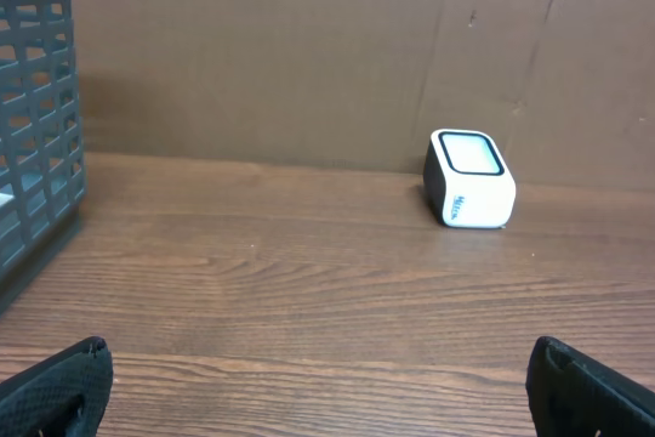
Camera view: the scanner left or right of the gripper?

right

What's the approach-axis offset to the basket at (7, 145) from the fingertips, in cm?

20.1 cm

How far must the jaws travel forward to reach the level of the scanner, in cm?

37.2 cm

The basket: left or right of the hand?

left

